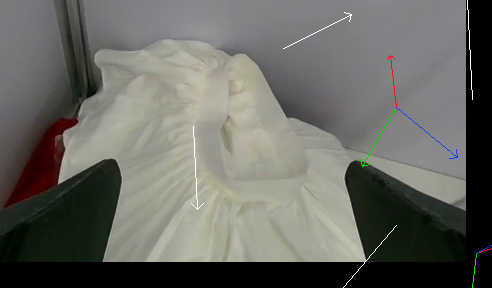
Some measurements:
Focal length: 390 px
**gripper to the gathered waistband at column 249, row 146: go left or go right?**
right

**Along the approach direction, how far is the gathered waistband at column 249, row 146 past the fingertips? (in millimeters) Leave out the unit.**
204

